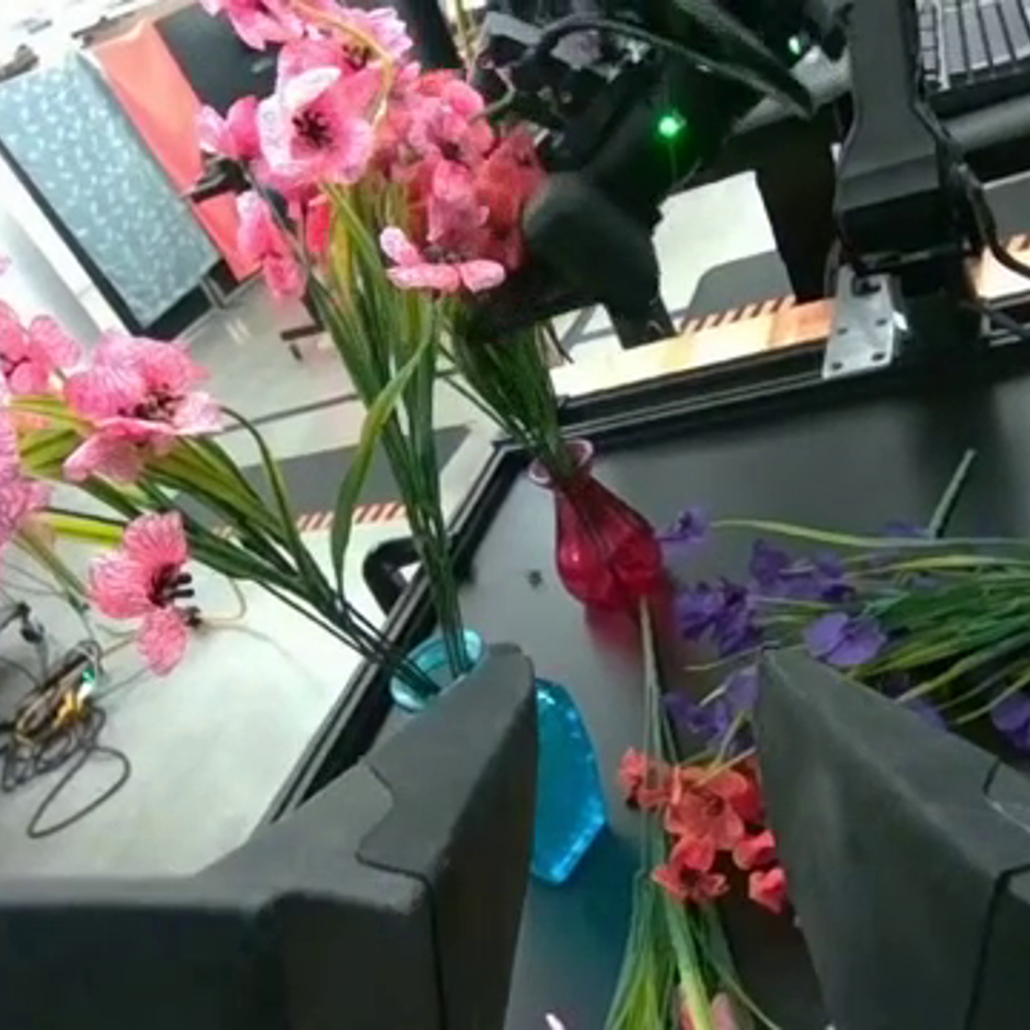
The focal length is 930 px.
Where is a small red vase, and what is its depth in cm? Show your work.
Location: (605, 553)
Opposite edges: (555, 477), (636, 599)
Apparent size = √((636 − 555)² + (599 − 477)²) = 146 px
Physical size ≈ 9.4 cm
Depth = focal length × physical size ÷ apparent size = 930 × 9.4 ÷ 146 = 59.9 cm
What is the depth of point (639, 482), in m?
0.708
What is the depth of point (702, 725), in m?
0.465
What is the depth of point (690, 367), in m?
0.792
